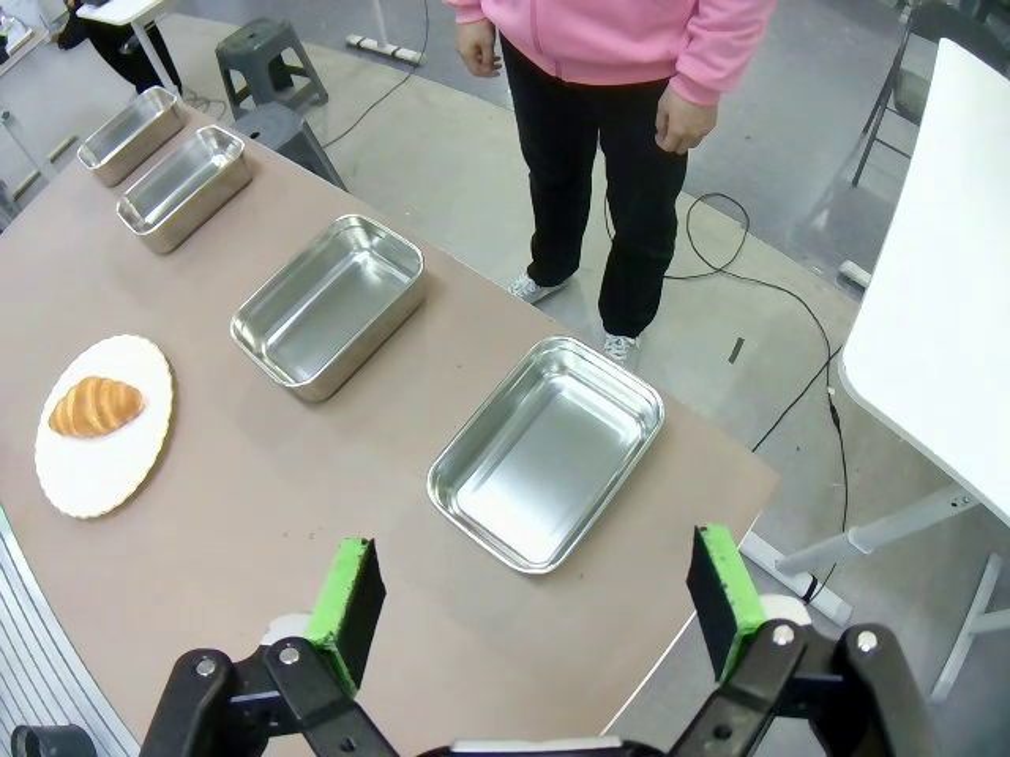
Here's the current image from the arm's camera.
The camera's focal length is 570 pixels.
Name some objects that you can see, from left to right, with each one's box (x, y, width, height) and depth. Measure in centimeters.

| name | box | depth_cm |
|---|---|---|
| white round plate | [35, 336, 139, 183] | 50.4 |
| croissant | [49, 377, 95, 61] | 50.4 |
| rectangular metal tray | [77, 87, 108, 99] | 68.1 |
| rectangular metal tray | [117, 126, 134, 128] | 68.9 |
| gray plastic stool | [216, 19, 112, 101] | 175.6 |
| rectangular metal tray | [230, 214, 195, 188] | 57.1 |
| gray plastic stool | [234, 103, 113, 88] | 143.7 |
| rectangular metal tray | [428, 337, 236, 237] | 49.5 |
| white table | [745, 41, 265, 659] | 52.2 |

